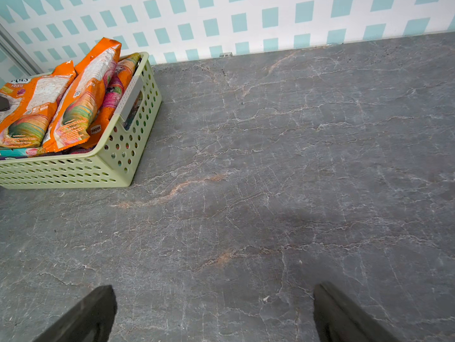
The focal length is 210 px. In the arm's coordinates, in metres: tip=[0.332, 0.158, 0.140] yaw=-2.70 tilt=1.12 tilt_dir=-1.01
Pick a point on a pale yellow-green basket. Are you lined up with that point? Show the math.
Pale yellow-green basket: pixel (102, 168)
Where the gripper would land if it went straight down: (248, 327)
Gap right in the picture ~ -0.170 m
Gap up in the picture ~ 0.164 m
Picture right, in the arm's axes = (cos(yaw), sin(yaw)) = (cos(-2.70), sin(-2.70)) = (-0.904, -0.427)
Picture up, in the arm's axes = (-sin(yaw), cos(yaw)) = (0.427, -0.904)
Move = gap right * picture right + gap up * picture up = -0.170 * (-0.904, -0.427) + 0.164 * (0.427, -0.904) = (0.224, -0.076) m
Goal = tip + move = (0.332, 0.158) + (0.224, -0.076) = (0.556, 0.082) m
Length of the move = sqrt(0.224**2 + (-0.076)**2) = 0.237 m
Lined up (within 0.02 m)? 0.237 >= 0.02, so no
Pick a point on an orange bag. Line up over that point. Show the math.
Orange bag: pixel (66, 134)
Where the gripper would land if it went straight down: (248, 327)
Gap right in the picture ~ -0.206 m
Gap up in the picture ~ 0.193 m
Picture right, in the arm's axes = (cos(yaw), sin(yaw)) = (cos(-2.70), sin(-2.70)) = (-0.904, -0.427)
Picture up, in the arm's axes = (-sin(yaw), cos(yaw)) = (0.427, -0.904)
Move = gap right * picture right + gap up * picture up = -0.206 * (-0.904, -0.427) + 0.193 * (0.427, -0.904) = (0.269, -0.087) m
Goal = tip + move = (0.332, 0.158) + (0.269, -0.087) = (0.601, 0.071) m
Length of the move = sqrt(0.269**2 + (-0.087)**2) = 0.283 m
Already lined up (within 0.02 m)? 0.283 >= 0.02, so no
